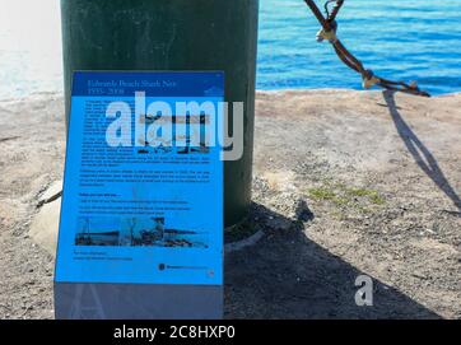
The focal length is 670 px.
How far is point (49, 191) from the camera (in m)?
4.27
